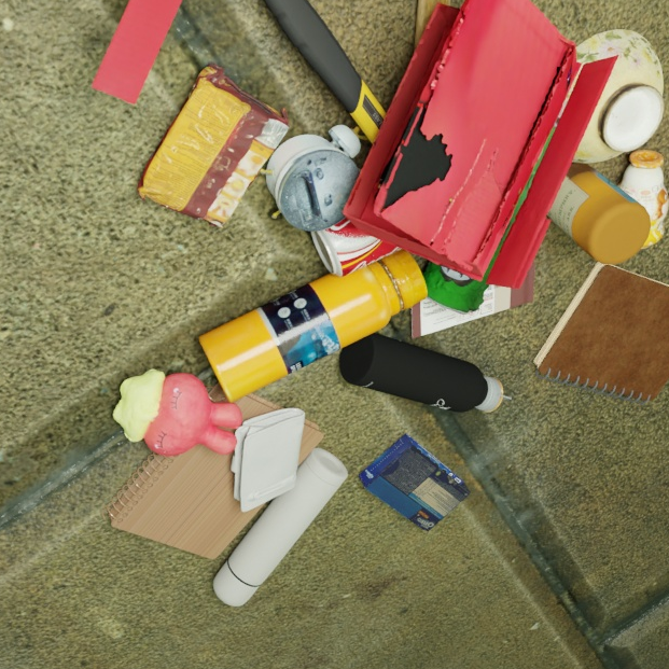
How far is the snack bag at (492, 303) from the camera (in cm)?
112.7
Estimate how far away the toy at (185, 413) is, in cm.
102.1
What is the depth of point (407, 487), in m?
1.244
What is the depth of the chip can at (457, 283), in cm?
102.2
